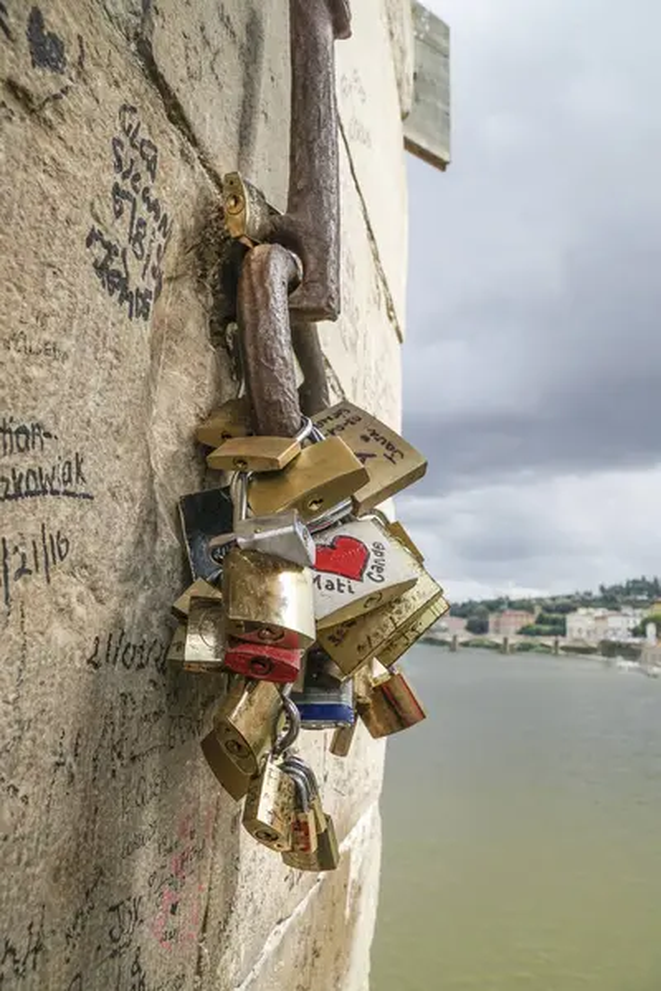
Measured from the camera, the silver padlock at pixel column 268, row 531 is 0.486 meters away.
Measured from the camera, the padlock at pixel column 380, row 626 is 0.582 meters away.
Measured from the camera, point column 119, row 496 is 0.499 meters away.
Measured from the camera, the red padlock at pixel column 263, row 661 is 0.485 meters away.
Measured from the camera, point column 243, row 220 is 0.565 meters away.
